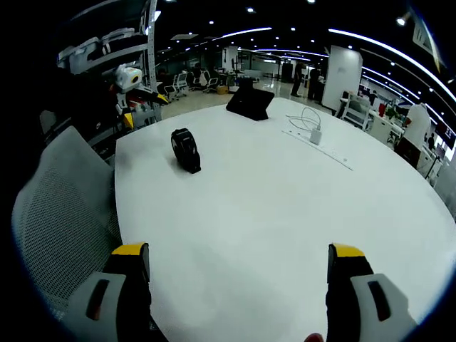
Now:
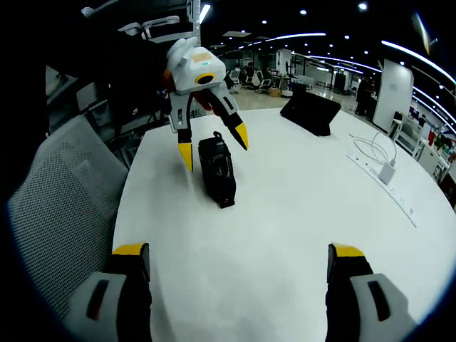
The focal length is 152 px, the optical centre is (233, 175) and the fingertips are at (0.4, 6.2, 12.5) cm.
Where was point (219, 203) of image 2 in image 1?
[191, 171]
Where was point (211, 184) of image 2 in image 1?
[184, 158]
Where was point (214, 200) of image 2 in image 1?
[187, 170]
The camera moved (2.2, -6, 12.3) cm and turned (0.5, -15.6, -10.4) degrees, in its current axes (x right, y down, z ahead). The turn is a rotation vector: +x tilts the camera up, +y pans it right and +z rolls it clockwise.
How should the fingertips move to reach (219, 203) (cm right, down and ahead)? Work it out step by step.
In image 1: (191, 171)
Lens distortion: small
Corrected for the turn = (191, 171) rotated by (-0.5, 15.6, 10.4) degrees = (234, 169)
Shift in y = 169 - 203 = -34 px
Pixels from centre = 169 - 175 = -6 px
Depth = (focal length * move down - pixels from centre * move ahead) / shift = (152 * (-6) - (-6) * 12.3) / (-34) = (-912 - (-73.8)) / (-34) = -838.2 / (-34) = 24.7 cm
Right of the camera = (x - centre x) * depth / focal length = (219 - 233) * 24.7 / 152 = -2.3 cm
Down from the camera = (y - centre y) * depth / focal length = (203 - 175) * 24.7 / 152 = 4.5 cm
Offset = (right, down, depth) - fingertips = (-2.3, 4.5, 24.7) - (0.4, 6.2, 12.5) = (-2.7, -1.7, 12.2) cm
Is that point where the fingertips would close? no
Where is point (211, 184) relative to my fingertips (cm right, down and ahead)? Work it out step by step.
In image 1: (184, 158)
Lens distortion: too large to triangulate
Depth: about 22.1 cm
Right of the camera = (x - centre x) * depth / focal length = (211 - 233) * 22.1 / 152 = -3.2 cm
Down from the camera = (y - centre y) * depth / focal length = (184 - 175) * 22.1 / 152 = 1.3 cm
Offset = (right, down, depth) - fingertips = (-3.2, 1.3, 22.1) - (0.4, 6.2, 12.5) = (-3.6, -4.9, 9.6) cm
Is that point where the fingertips would close? no
